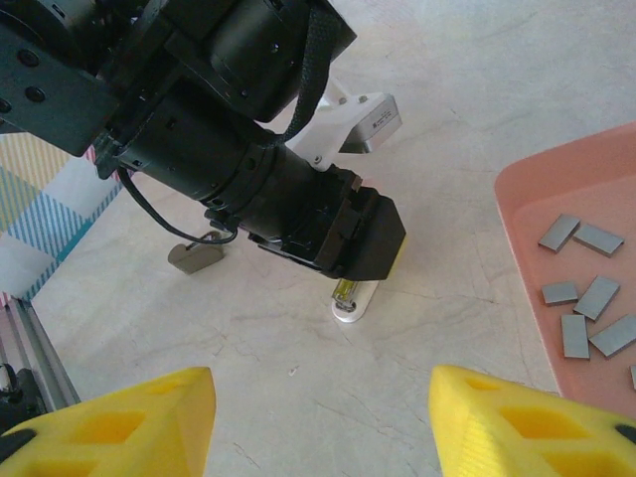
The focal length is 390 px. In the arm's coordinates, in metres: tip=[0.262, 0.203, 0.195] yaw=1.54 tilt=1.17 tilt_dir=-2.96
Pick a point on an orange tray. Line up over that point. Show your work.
Orange tray: at (606, 183)
Spot straight below the gripper: (468, 476)
Offset right in the picture ≈ 0.135 m
Offset up in the picture ≈ 0.165 m
Picture right, in the arm's axes = (cos(yaw), sin(yaw)) = (cos(1.54), sin(1.54)) = (0.031, 1.000)
Picture up, in the arm's axes = (-sin(yaw), cos(yaw)) = (-1.000, 0.031)
Move = offset right * picture right + offset up * picture up = 0.135 * (0.031, 1.000) + 0.165 * (-1.000, 0.031) = (-0.161, 0.140) m
Target = tip + move = (0.262, 0.203) + (-0.161, 0.140) = (0.101, 0.343) m
Distance to move = sqrt((-0.161)^2 + 0.140^2) = 0.213 m
Lined up already (within 0.02 m)? 0.213 >= 0.02, so no
